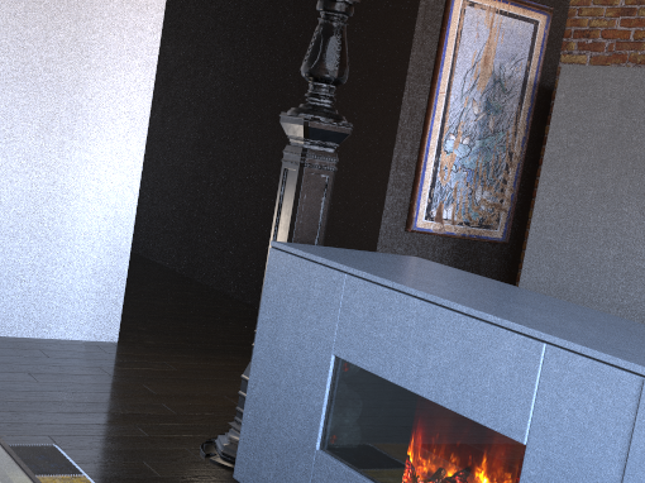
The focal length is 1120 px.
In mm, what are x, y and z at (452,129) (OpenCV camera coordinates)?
(763, -655, 6627)

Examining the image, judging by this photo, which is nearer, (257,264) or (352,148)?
(352,148)

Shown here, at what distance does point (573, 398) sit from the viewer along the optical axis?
8.20 feet

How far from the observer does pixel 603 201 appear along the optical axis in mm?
5615

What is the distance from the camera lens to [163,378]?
5172 mm

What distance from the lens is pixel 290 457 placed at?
138 inches

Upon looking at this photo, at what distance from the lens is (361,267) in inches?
133

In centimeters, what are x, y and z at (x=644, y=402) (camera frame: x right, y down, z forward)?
(68, 34, 232)

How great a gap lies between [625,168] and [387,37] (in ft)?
5.94

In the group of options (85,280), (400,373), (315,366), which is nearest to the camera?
(400,373)

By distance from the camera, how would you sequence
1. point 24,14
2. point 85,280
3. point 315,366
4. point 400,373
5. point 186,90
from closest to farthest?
point 400,373 < point 315,366 < point 24,14 < point 85,280 < point 186,90

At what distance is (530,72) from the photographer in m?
6.86

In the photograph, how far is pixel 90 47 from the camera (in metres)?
5.51

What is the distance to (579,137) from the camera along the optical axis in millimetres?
5806

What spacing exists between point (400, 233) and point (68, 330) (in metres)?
2.04

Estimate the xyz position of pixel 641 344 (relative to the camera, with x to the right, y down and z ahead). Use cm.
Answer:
(77, 25, 268)

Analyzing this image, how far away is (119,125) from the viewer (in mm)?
5645

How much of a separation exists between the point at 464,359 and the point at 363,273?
0.53 m

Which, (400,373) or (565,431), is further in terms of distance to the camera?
(400,373)

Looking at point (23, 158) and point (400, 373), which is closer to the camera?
point (400, 373)

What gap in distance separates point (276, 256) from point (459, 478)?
115cm

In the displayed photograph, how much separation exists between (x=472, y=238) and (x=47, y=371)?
2904 mm

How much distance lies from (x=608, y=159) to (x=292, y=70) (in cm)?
267
